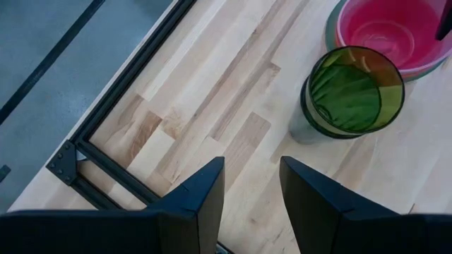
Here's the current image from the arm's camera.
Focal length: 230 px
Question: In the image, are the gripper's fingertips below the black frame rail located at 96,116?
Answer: yes

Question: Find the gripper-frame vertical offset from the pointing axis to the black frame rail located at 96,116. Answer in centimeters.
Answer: down: 7.0 cm

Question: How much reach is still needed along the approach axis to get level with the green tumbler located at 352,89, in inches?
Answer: about 6.5 in

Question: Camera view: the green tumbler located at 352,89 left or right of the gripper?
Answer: right

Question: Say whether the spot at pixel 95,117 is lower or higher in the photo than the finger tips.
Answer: higher

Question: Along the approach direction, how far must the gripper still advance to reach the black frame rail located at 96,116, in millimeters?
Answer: about 319 mm

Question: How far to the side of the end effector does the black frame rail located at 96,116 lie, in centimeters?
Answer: left: 26.3 cm

